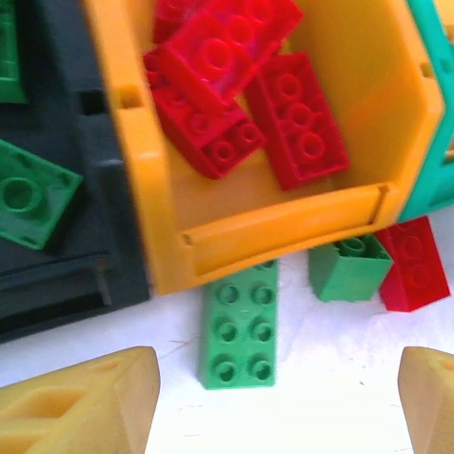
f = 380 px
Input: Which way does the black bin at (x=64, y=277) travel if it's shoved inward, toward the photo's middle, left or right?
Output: right
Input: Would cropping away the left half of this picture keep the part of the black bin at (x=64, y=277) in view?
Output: no
